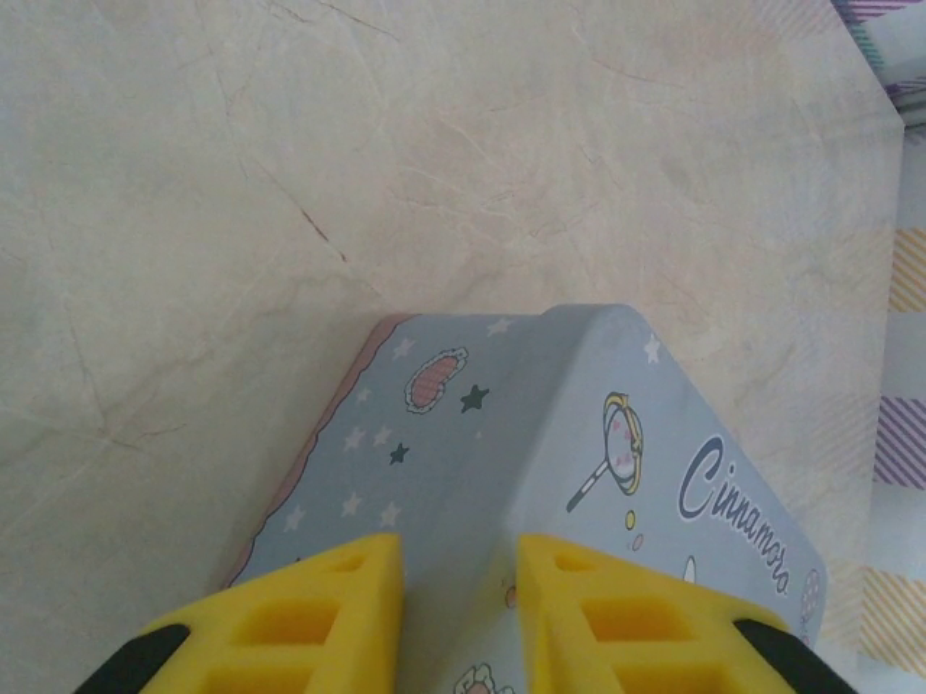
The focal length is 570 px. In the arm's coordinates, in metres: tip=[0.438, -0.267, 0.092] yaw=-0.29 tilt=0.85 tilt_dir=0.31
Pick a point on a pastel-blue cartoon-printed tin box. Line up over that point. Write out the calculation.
Pastel-blue cartoon-printed tin box: pixel (470, 433)
Going straight down, the gripper lands at: (459, 563)
Offset right in the image ≈ 0.013 m
Offset up in the image ≈ 0.019 m
Image right, in the arm's axes = (cos(yaw), sin(yaw)) = (cos(-0.29), sin(-0.29)) = (0.958, -0.286)
Image up, in the arm's axes = (-sin(yaw), cos(yaw)) = (0.286, 0.958)
Move = offset right · image right + offset up · image up = 0.013 · (0.958, -0.286) + 0.019 · (0.286, 0.958) = (0.018, 0.014) m
Goal = tip + move = (0.438, -0.267) + (0.018, 0.014) = (0.456, -0.253) m
Distance to move = √(0.018² + 0.014²) = 0.023 m
Lined up before moving (within 0.02 m)? 0.023 ≥ 0.02, so no
